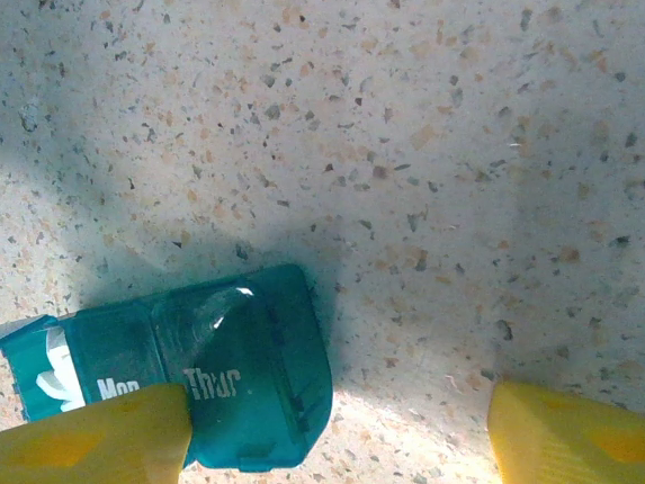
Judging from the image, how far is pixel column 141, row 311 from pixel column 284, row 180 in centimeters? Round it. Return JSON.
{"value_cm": 4}
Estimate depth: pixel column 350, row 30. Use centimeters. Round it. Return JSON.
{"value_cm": 9}
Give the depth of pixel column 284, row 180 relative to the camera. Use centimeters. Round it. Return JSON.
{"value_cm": 10}
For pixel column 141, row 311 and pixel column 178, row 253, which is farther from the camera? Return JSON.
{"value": "pixel column 178, row 253"}
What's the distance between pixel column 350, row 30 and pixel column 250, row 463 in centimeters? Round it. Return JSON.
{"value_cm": 9}
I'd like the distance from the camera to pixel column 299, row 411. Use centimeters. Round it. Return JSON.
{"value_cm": 9}
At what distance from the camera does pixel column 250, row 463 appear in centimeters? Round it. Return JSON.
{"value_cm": 9}
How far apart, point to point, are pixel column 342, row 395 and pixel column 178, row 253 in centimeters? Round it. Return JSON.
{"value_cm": 6}
